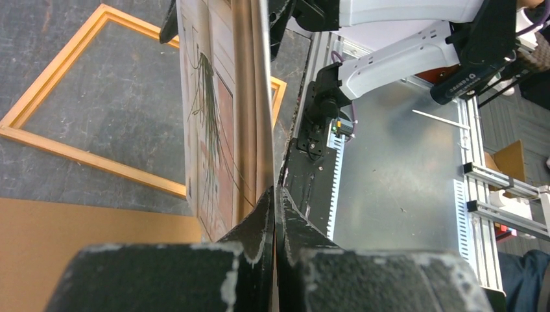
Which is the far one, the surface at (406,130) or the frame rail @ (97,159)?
It's the surface at (406,130).
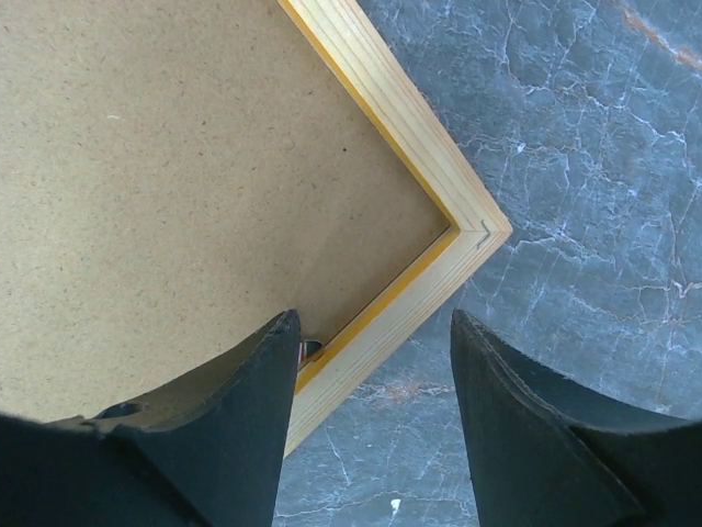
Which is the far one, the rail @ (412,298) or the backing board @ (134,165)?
It's the rail.
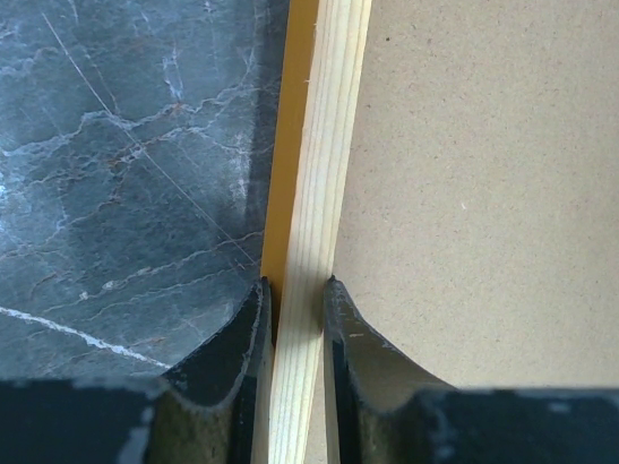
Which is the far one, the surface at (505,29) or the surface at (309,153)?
It's the surface at (505,29).
